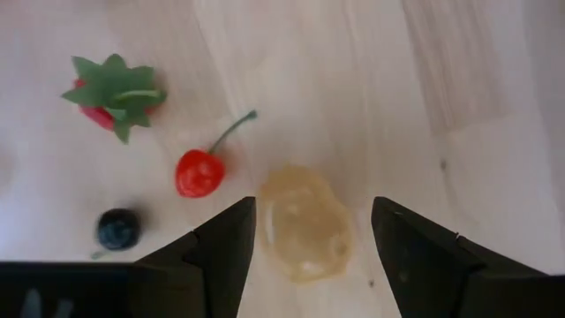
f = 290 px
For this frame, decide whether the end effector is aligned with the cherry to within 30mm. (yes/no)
No.
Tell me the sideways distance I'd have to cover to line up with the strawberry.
90mm left.
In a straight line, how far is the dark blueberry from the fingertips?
109mm.
